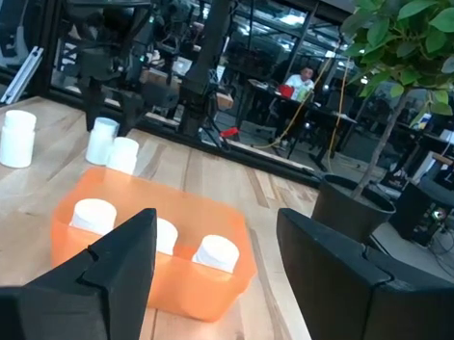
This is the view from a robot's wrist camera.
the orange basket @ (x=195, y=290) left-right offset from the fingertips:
11 mm left
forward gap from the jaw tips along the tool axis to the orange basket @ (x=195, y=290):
128 mm
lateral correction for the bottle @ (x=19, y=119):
left
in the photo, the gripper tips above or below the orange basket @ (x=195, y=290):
above
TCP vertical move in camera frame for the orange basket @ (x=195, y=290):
down
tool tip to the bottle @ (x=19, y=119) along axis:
304 mm
